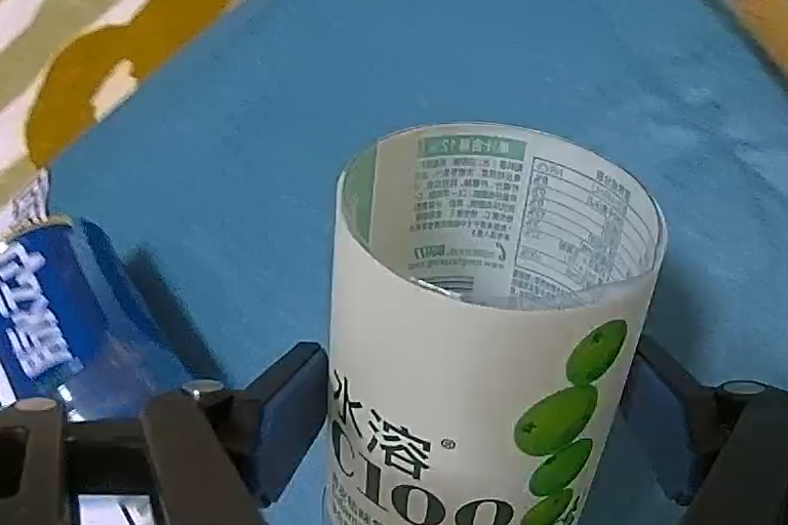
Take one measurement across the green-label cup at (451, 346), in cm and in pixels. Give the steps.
Physical span: about 5.1 cm
Edges: (329, 340), (632, 355)
Span in the image = sqrt((632 - 329)^2 + (355 - 340)^2) = 303 px
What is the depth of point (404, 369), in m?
0.117
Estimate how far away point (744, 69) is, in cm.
25.3
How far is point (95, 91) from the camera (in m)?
0.574
